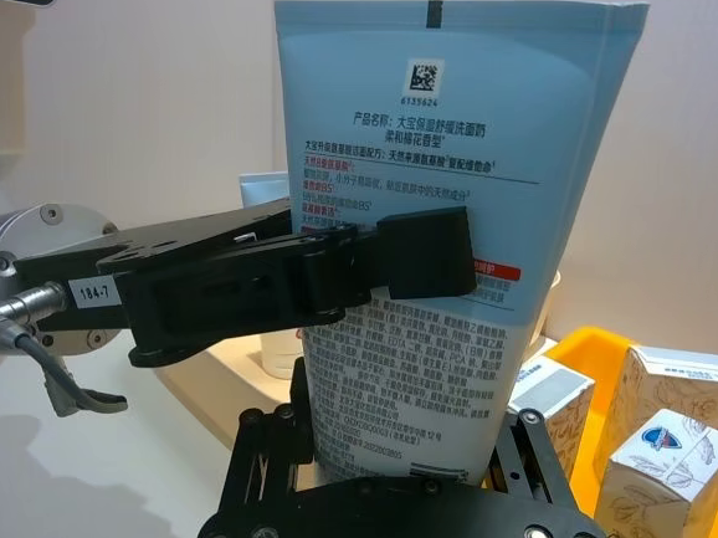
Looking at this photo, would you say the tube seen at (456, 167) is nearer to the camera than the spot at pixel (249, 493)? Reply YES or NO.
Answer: YES.
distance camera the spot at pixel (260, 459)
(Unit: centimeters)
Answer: 13.7 cm.
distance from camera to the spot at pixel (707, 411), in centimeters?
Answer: 28.5 cm.
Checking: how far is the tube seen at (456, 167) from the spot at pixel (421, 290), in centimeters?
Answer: 2.5 cm.
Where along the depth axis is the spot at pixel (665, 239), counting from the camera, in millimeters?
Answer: 417 mm.
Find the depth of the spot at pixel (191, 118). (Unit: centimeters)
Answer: 68.3 cm.
